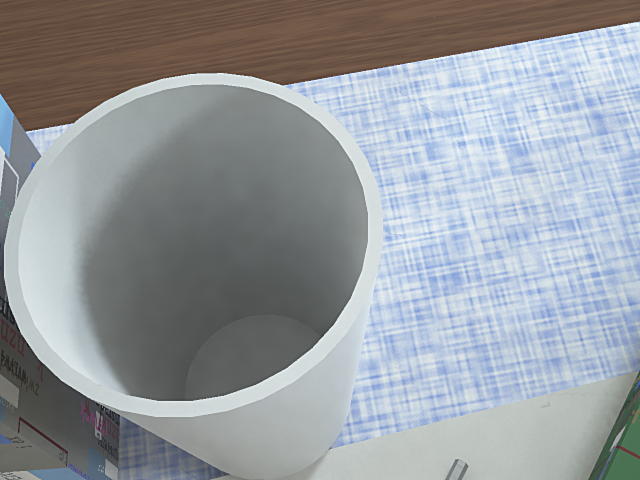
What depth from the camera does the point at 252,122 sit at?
211 mm

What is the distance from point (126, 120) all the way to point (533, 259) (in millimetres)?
151

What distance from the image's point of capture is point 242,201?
0.789ft

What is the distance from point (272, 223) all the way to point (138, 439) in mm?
88

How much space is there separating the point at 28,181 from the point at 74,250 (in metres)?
0.023

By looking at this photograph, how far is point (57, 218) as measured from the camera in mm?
204

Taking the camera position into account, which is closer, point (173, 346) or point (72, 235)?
point (72, 235)

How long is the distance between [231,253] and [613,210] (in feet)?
0.431

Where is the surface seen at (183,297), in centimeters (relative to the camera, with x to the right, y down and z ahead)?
(-3.9, 1.7, 26.7)

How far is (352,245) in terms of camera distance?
214mm

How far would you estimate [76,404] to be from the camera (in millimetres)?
247

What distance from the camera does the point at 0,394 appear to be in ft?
0.647

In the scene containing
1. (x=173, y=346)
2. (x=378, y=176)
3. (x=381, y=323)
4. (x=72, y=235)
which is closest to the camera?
(x=72, y=235)

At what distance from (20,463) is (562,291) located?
17.0 cm

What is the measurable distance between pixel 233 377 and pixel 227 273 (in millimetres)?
36

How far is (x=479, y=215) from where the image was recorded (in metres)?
0.310

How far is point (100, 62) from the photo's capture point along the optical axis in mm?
1289

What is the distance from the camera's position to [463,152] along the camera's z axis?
0.321m

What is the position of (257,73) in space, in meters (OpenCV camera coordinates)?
(-0.085, -0.227, 1.260)

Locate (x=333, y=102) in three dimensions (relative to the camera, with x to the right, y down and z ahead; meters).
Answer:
(0.005, -0.050, 0.334)

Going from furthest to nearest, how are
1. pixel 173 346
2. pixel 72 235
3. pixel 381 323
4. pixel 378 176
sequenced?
1. pixel 378 176
2. pixel 381 323
3. pixel 173 346
4. pixel 72 235

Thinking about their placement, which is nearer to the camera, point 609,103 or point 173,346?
point 173,346
